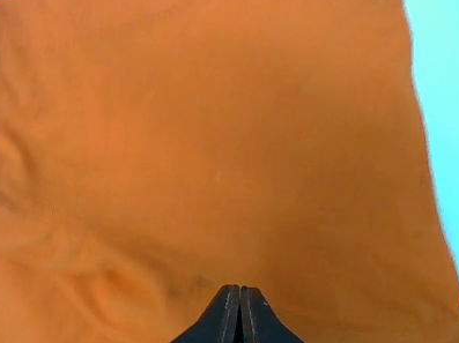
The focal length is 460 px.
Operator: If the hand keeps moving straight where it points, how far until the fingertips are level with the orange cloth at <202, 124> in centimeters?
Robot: Looks like 7 centimeters.
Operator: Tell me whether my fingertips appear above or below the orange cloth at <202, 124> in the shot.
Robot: The fingertips appear below the orange cloth at <202, 124> in the shot.
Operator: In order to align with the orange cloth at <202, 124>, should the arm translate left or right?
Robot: Left!
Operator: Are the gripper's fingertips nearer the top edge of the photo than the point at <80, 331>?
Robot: Yes.
